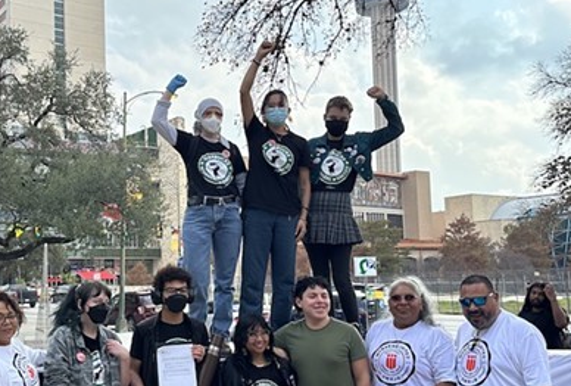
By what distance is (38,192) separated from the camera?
23637mm

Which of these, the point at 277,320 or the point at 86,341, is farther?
the point at 277,320

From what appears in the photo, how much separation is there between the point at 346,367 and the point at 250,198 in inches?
60.3

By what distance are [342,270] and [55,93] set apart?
76.4ft

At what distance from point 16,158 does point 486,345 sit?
2272cm

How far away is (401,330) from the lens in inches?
176

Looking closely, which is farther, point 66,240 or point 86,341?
point 66,240

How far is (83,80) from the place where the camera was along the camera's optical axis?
28.2 metres

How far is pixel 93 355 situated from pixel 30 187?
69.7ft

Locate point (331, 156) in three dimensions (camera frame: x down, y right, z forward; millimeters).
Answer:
(-269, 344, 5536)

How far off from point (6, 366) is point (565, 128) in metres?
24.0

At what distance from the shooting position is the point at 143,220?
26.1m

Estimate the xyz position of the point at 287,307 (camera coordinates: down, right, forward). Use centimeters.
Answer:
(89, 2, 560)

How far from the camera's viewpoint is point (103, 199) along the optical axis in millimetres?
24926

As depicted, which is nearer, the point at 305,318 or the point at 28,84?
the point at 305,318

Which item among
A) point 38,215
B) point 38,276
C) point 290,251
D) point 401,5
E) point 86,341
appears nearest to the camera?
point 86,341

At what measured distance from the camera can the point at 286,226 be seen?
17.4 ft

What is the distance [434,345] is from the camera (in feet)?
14.3

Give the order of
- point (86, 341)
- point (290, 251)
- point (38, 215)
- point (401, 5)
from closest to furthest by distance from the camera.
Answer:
point (86, 341) < point (290, 251) < point (401, 5) < point (38, 215)

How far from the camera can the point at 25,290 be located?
58507mm

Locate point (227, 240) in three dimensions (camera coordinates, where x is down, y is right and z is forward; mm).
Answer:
(350, -427, 5233)

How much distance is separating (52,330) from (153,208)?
76.6 ft

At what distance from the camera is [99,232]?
80.3 feet
